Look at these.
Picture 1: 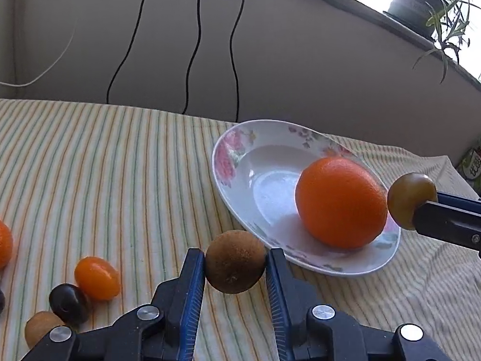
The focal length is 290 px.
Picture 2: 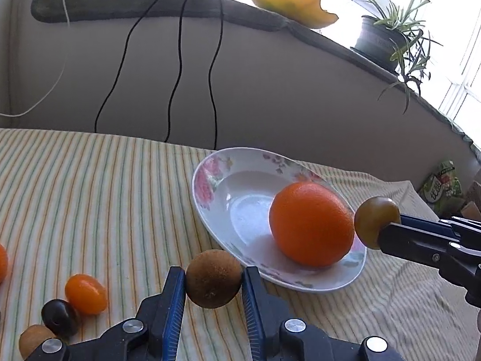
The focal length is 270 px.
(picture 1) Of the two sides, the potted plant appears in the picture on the right.
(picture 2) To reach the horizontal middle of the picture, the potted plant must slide left.
